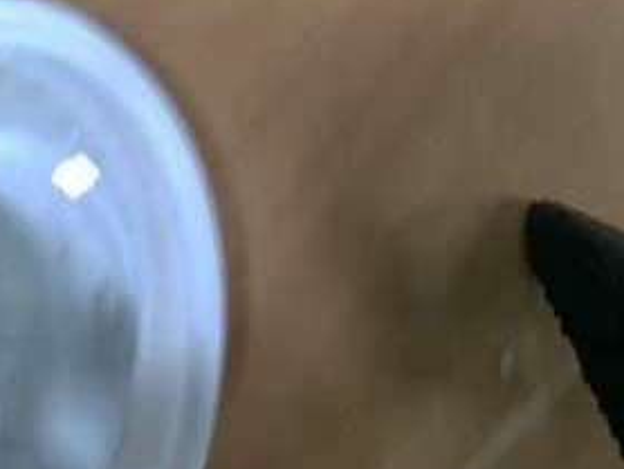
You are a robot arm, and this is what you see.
**Question:** From the camera, how far is point <290, 61>, in cm?
**Answer:** 15.1 centimeters

**Question:** Find the distance between point <483, 387> and point <117, 431>. In cm, please.
**Answer:** 6.6 centimeters

**Question:** please estimate depth for point <344, 295>
In cm, please.
**Answer:** 14.1 centimeters

